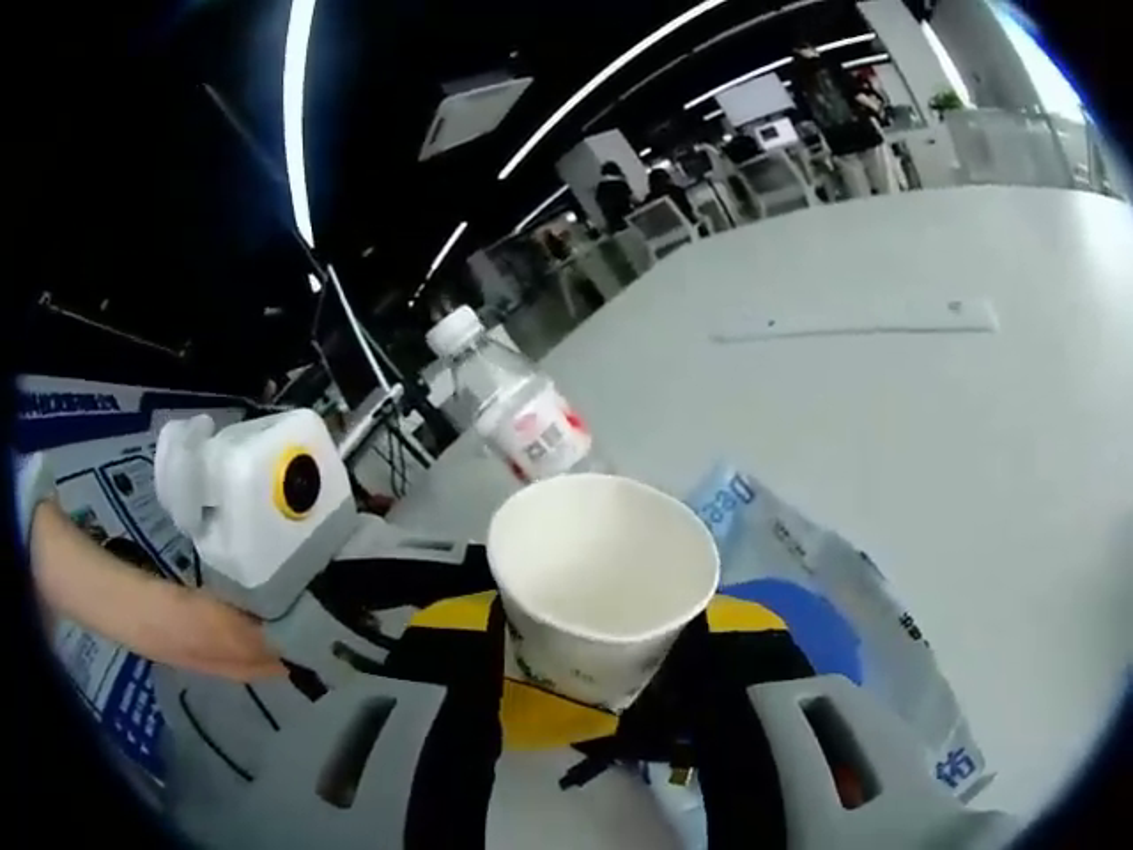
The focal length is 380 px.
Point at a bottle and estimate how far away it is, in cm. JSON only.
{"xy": [508, 402], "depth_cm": 20.7}
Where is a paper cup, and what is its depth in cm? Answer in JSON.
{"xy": [604, 565], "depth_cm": 9.8}
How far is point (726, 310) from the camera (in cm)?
44.4
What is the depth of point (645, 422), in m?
0.348
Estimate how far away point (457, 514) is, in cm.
42.5
